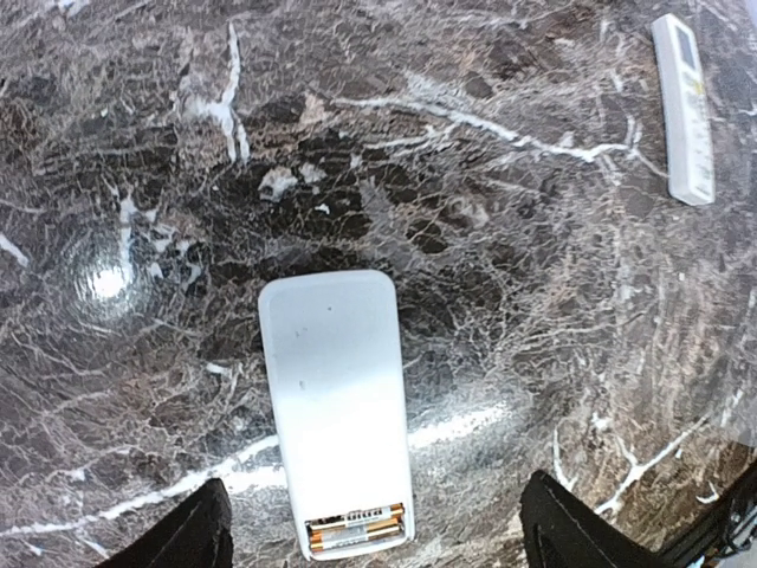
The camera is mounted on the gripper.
**Question:** In tool terms, how much left/right and up/down until the tool tip points at the white remote control located at (684, 103)?
A: right 21 centimeters; down 12 centimeters
B: left 21 centimeters; up 12 centimeters
C: right 21 centimeters; up 12 centimeters
D: left 21 centimeters; down 12 centimeters
**Answer:** C

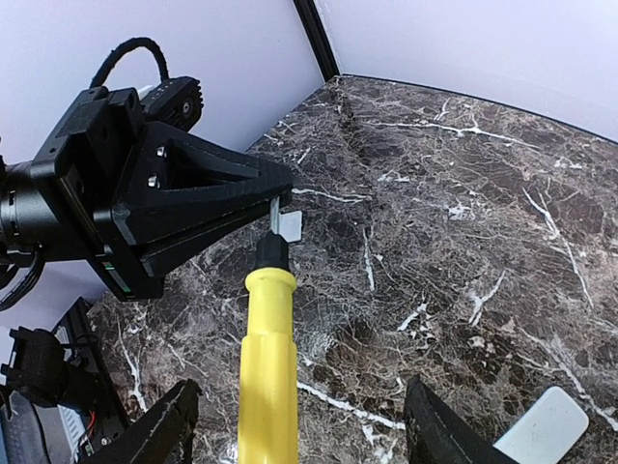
**Question:** In tool terms, how much left/right and up/down until the tool tip points at the yellow handle located at (268, 396)? Answer in cm. Roughly is fine.
**Answer:** left 1 centimeter; up 0 centimeters

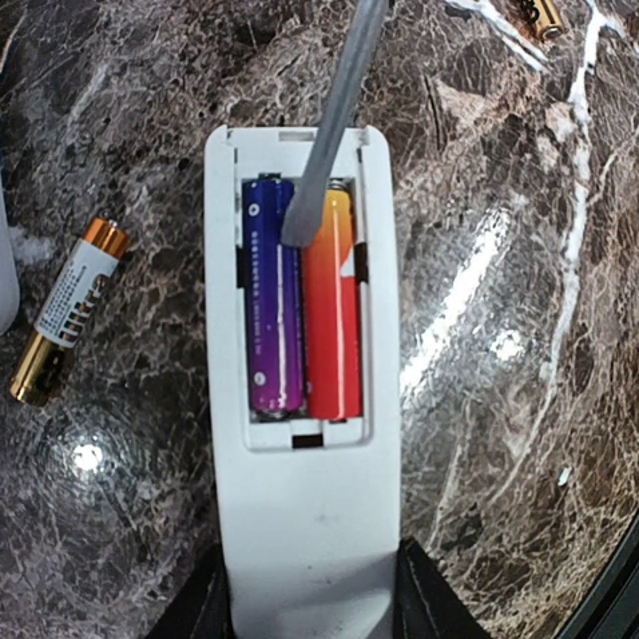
**Question:** In tool terms, how much left/right and up/down until the tool tip points at the battery located at (79, 288)?
A: left 5 centimeters; up 6 centimeters
B: right 5 centimeters; down 6 centimeters
C: right 5 centimeters; up 6 centimeters
D: left 5 centimeters; down 6 centimeters
**Answer:** A

